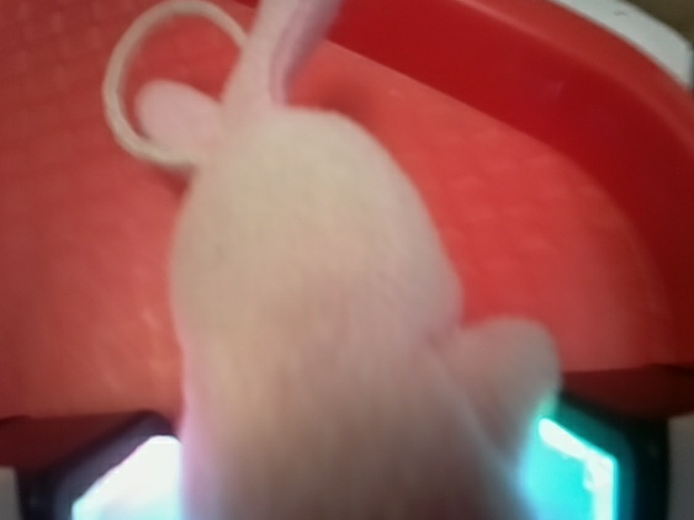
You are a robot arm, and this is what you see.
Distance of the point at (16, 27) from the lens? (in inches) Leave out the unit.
3.4
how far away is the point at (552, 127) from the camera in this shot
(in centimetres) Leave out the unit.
7.8
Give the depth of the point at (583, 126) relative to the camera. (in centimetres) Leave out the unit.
7.5
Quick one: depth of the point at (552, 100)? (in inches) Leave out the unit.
3.0
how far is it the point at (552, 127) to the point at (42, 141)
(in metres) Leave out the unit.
0.102
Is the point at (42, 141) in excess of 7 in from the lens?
No
